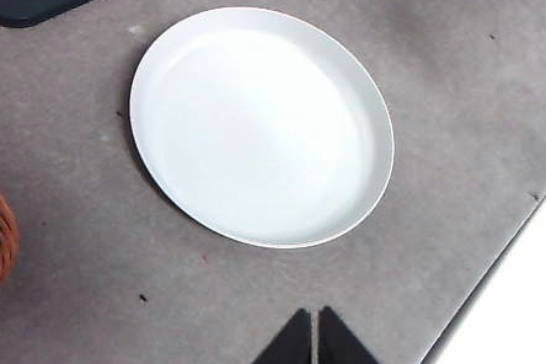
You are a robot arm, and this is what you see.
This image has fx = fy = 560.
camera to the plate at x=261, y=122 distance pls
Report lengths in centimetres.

It's 39.7 cm away.

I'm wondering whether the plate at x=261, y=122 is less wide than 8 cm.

no

